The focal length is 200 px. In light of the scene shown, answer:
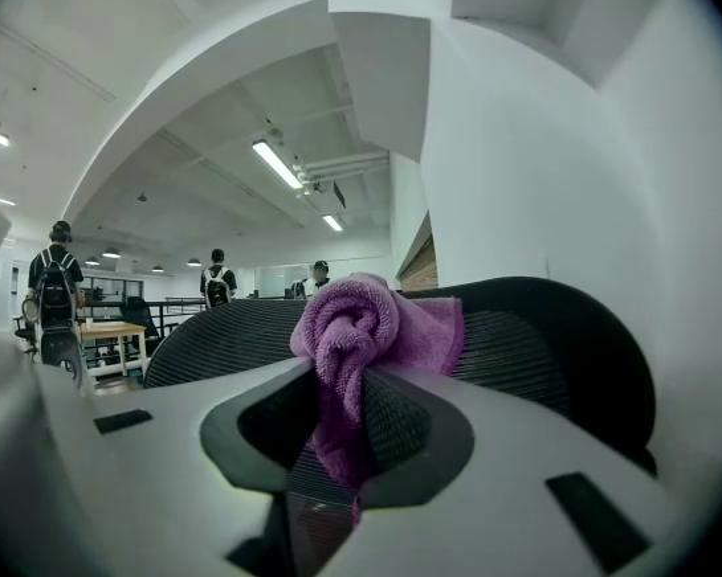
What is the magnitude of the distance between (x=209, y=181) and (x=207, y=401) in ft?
14.192

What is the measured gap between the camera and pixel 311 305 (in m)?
0.102

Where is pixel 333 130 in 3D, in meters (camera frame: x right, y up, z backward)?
(-0.333, 2.056, -2.125)

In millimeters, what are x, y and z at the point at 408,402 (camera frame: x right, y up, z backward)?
(19, -44, -73)

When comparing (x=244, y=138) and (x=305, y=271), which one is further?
(x=305, y=271)

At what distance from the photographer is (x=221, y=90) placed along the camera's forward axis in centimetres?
121.6

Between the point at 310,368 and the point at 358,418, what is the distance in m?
0.039

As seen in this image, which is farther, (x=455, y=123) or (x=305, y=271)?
(x=305, y=271)

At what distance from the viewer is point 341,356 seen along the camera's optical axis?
98 millimetres

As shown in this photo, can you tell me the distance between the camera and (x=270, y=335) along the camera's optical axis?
0.162 m

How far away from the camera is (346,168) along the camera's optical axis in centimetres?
254.3

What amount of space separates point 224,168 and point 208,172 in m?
0.322

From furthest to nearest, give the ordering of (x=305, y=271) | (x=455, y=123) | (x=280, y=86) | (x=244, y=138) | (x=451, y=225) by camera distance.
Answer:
(x=305, y=271) → (x=244, y=138) → (x=280, y=86) → (x=451, y=225) → (x=455, y=123)

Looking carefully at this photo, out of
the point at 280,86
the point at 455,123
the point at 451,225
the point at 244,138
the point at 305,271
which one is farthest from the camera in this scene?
the point at 305,271

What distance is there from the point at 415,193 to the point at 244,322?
1.104 meters

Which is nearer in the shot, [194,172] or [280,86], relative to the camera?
[280,86]

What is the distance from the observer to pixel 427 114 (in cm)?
33.8

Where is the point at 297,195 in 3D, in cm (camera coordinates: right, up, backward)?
(-111.8, 164.5, -319.4)

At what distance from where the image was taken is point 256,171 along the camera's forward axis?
9.203 feet

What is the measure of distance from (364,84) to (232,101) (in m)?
2.394

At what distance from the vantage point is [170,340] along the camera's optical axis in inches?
5.35

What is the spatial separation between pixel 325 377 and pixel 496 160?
26.0cm

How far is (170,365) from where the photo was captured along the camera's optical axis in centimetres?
13.2
